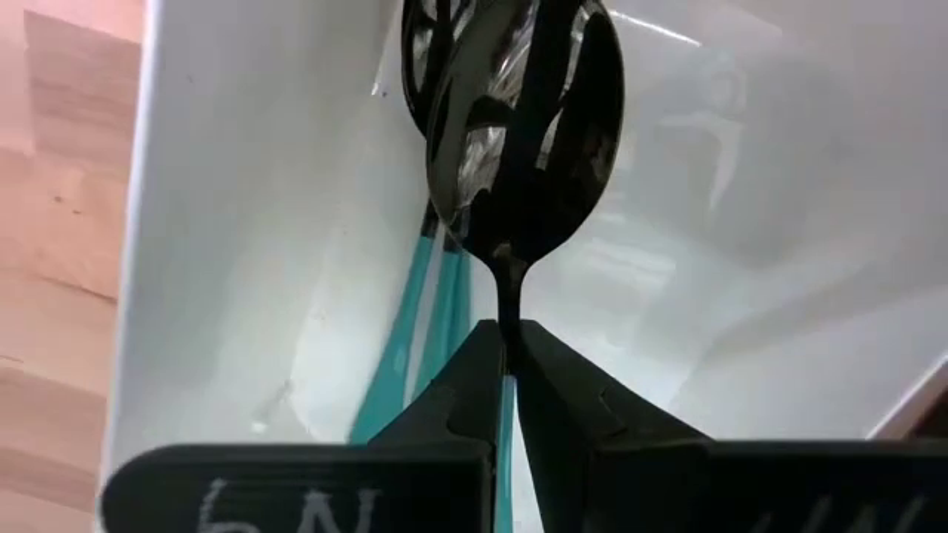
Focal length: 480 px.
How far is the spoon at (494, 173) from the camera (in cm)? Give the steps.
True span ≈ 3.7 cm
Opposite edges: (427, 160), (600, 195)
Span in the image = sqrt((600 - 427)^2 + (195 - 160)^2) = 177 px
Distance = focal length * true span / span in the image = 480 * 3.7 / 177 = 10.0 cm
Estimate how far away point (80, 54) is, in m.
0.138
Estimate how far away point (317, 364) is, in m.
0.169
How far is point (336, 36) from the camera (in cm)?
12.9
